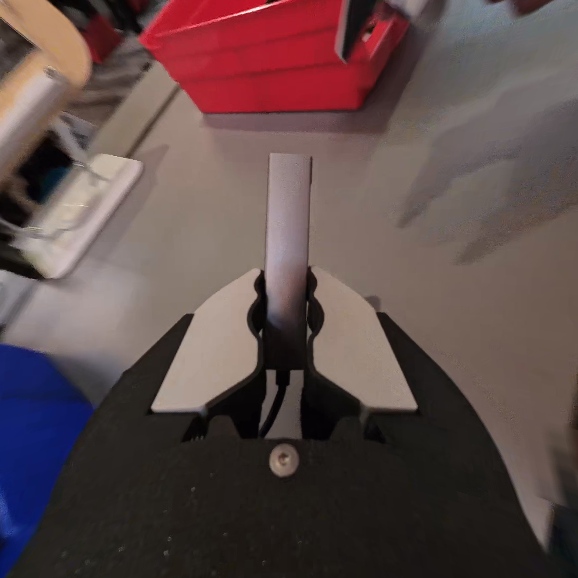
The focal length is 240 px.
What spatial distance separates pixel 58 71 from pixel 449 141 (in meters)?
0.42

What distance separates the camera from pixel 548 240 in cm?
16.5

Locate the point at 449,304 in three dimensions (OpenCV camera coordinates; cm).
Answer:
(11.2, 1.1, 17.1)

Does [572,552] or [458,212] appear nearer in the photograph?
[572,552]

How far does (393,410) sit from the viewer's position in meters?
0.06

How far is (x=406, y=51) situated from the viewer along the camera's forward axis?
0.28 m

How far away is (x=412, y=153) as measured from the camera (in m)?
0.23

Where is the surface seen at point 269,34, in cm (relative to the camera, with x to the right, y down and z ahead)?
(-1.8, -24.5, 23.7)

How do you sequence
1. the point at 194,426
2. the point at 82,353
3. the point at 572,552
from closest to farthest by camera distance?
the point at 194,426, the point at 572,552, the point at 82,353

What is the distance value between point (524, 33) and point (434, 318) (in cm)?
30.0

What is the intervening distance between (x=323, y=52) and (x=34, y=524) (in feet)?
1.27

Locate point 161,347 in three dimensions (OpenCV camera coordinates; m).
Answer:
(-0.041, 0.019, 0.079)

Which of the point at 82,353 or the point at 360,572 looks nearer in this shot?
the point at 360,572

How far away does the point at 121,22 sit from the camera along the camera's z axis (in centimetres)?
325.1

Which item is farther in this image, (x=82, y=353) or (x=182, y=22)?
(x=182, y=22)

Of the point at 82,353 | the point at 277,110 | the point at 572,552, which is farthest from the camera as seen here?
the point at 277,110

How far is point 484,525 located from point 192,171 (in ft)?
1.32

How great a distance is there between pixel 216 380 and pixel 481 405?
0.16m

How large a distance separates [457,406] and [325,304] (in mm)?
52

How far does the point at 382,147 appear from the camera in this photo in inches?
9.61

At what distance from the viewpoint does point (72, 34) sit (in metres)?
0.29

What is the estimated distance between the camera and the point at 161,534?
0.04 m

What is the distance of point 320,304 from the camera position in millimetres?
98
